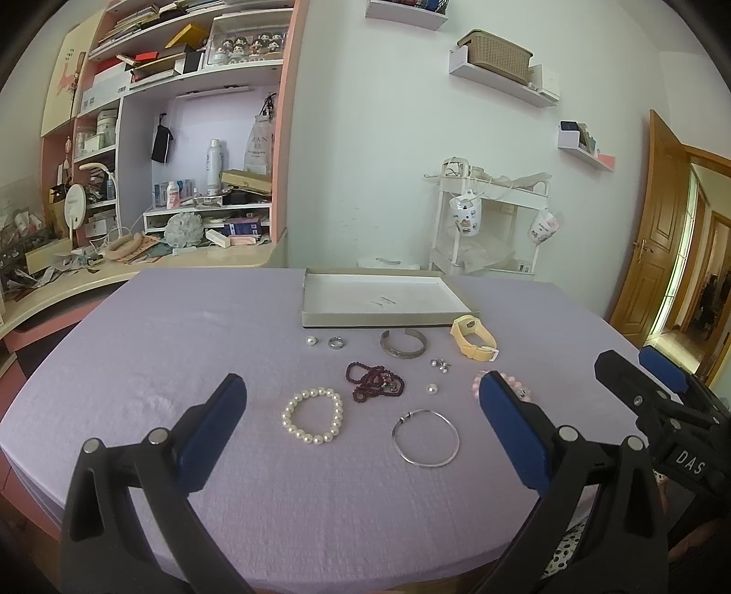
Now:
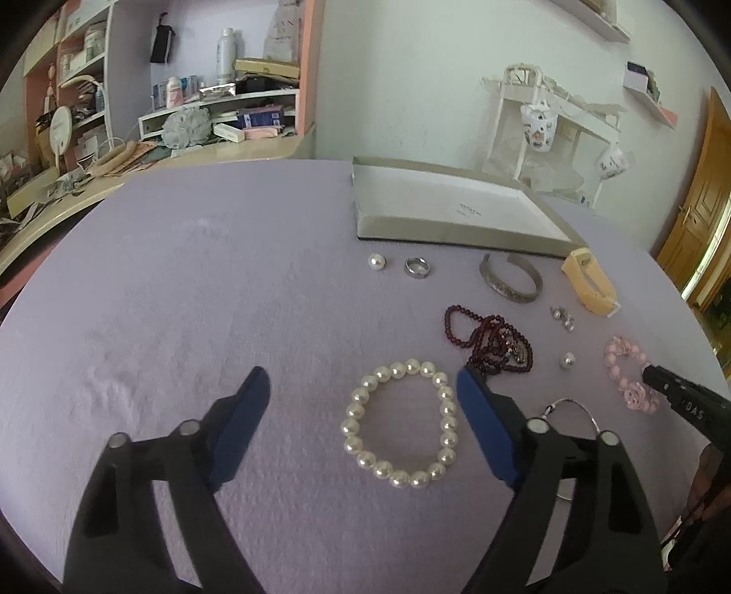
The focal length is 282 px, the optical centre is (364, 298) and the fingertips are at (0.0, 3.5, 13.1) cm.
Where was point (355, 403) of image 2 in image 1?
[289, 405]
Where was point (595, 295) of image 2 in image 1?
[471, 347]
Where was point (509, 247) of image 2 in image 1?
[405, 324]
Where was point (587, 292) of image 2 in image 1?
[465, 346]
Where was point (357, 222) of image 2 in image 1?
[302, 317]
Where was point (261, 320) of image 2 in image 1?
[244, 370]
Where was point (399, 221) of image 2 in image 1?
[327, 315]
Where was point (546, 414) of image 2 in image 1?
[404, 417]
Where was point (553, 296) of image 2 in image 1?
[436, 352]
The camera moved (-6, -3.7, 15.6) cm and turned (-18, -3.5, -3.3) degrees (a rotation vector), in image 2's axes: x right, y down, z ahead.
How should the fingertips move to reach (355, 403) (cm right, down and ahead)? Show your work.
Match in image 1: (289, 405)
Lens distortion: too large to triangulate
Depth by eye ≈ 14.4 cm
Right of the camera ≈ -0.5 cm
Down from the camera ≈ 5.6 cm
From the fingertips = (right, down, depth) - fingertips = (-0.5, 5.6, 14.4) - (0.0, 3.5, 13.1) = (-0.5, 2.1, 1.3) cm
Is that point where the fingertips would close? no
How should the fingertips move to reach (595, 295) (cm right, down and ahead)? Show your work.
Match in image 1: (471, 347)
Lens distortion: too large to triangulate
Depth by eye ≈ 21.4 cm
Right of the camera ≈ 23.5 cm
Down from the camera ≈ -0.3 cm
From the fingertips = (right, down, depth) - fingertips = (23.5, -0.3, 21.4) - (0.0, 3.5, 13.1) = (23.5, -3.8, 8.3) cm
Is that point where the fingertips would close? no
